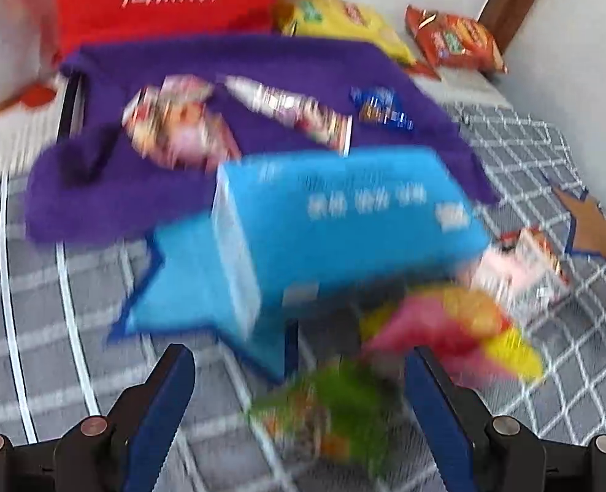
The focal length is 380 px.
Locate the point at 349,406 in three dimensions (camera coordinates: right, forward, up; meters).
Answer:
(0.020, 0.149, -0.068)

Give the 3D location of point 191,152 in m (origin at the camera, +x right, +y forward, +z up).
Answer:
(-0.070, 0.225, 0.059)

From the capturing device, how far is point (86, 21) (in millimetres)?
267

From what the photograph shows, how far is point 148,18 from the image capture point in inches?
11.58

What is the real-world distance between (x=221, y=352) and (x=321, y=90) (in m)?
0.275

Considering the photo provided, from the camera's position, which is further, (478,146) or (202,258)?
(478,146)

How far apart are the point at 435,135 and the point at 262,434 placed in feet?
0.950

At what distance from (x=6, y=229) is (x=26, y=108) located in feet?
0.509

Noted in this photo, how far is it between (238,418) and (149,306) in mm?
81

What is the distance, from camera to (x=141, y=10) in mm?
284

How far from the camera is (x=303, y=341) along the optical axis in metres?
0.215

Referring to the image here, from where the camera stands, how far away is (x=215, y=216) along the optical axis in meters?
0.225

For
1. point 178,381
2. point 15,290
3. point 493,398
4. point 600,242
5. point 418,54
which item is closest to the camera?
point 178,381

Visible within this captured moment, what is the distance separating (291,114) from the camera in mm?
292

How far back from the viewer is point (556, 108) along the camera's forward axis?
1.722 ft

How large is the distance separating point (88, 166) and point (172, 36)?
0.582 feet

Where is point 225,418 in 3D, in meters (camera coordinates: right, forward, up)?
(-0.040, 0.179, -0.089)

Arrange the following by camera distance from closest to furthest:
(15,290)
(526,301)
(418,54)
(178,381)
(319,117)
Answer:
1. (178,381)
2. (15,290)
3. (526,301)
4. (319,117)
5. (418,54)

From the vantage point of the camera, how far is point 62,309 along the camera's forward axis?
18.6 cm

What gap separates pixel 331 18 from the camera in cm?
39.9

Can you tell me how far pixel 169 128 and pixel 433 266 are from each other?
177mm

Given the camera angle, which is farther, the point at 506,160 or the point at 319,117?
the point at 506,160

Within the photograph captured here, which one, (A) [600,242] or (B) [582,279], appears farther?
(A) [600,242]
